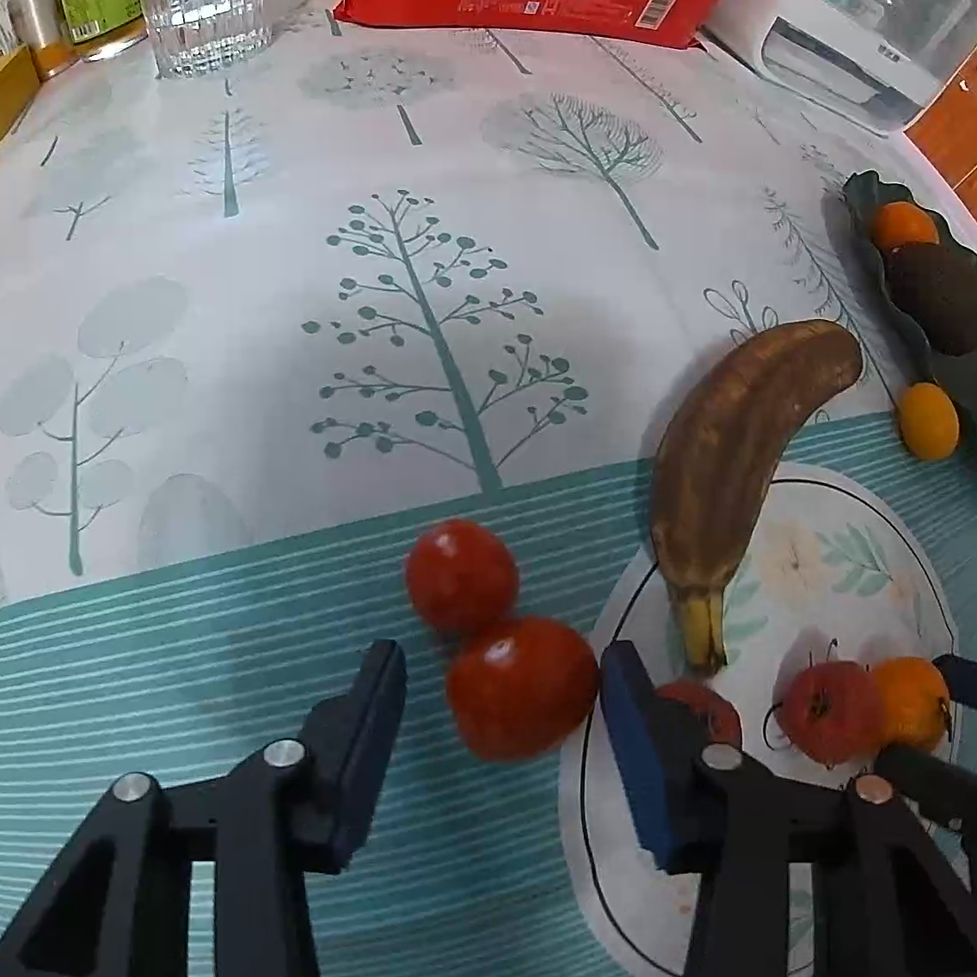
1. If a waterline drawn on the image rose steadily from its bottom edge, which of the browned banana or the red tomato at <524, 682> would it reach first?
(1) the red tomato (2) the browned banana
1
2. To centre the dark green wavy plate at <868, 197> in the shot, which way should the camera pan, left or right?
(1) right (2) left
1
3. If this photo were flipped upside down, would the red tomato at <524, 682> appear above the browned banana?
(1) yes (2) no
1
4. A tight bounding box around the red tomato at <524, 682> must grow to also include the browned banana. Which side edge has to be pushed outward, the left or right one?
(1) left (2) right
2
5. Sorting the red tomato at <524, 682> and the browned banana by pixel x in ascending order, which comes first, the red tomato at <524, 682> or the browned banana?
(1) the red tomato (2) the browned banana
1
